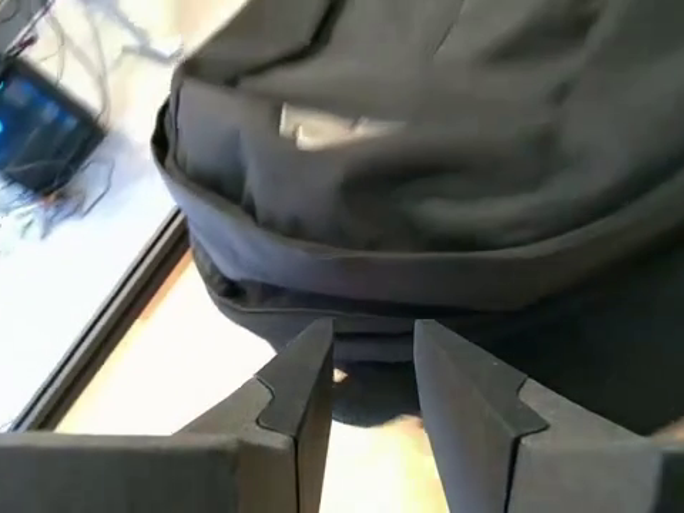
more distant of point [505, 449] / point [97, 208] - Point [97, 208]
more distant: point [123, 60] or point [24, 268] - Point [123, 60]
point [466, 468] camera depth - 8 centimetres
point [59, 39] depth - 214 centimetres
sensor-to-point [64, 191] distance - 230 centimetres
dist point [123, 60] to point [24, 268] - 128 centimetres
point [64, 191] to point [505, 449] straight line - 267 centimetres
